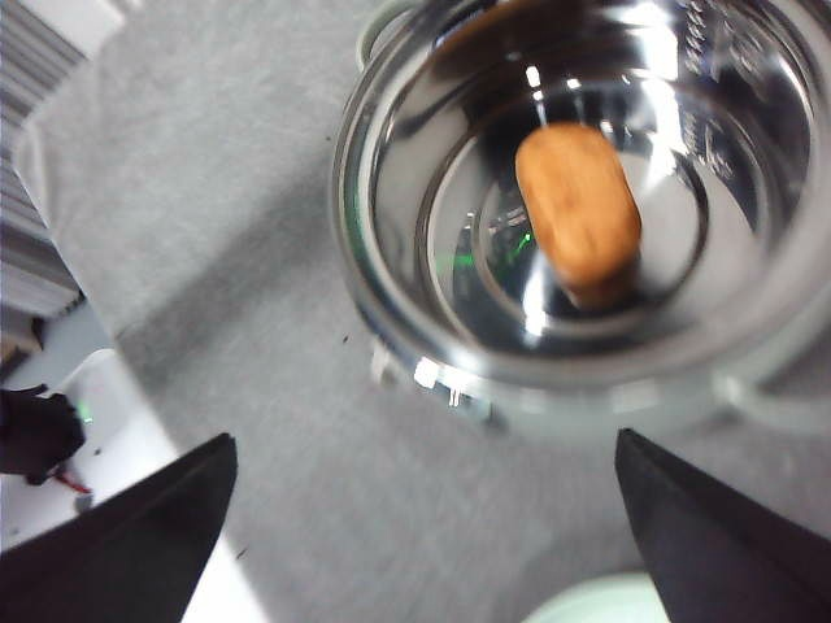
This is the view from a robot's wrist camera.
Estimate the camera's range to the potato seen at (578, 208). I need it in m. 0.291 meters
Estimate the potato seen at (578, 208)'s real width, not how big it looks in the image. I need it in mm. 51 millimeters
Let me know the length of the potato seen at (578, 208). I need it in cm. 10.8 centimeters
